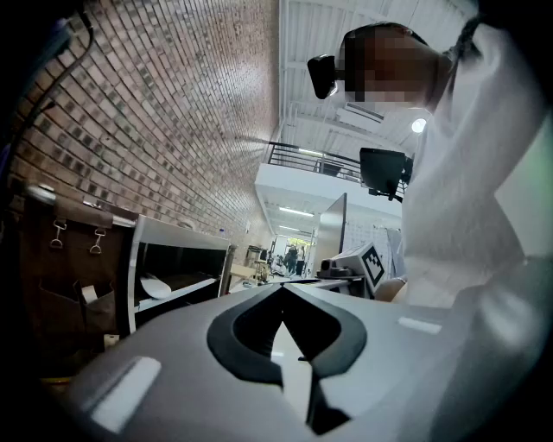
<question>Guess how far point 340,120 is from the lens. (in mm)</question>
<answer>roughly 3402 mm</answer>
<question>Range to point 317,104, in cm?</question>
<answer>roughly 309.2 cm</answer>
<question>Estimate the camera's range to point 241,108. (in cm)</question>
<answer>roughly 149.6 cm</answer>
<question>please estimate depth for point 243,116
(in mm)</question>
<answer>roughly 1638 mm</answer>
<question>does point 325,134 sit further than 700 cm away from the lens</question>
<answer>no</answer>
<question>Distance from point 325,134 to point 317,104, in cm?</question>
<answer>roughly 104.6 cm</answer>
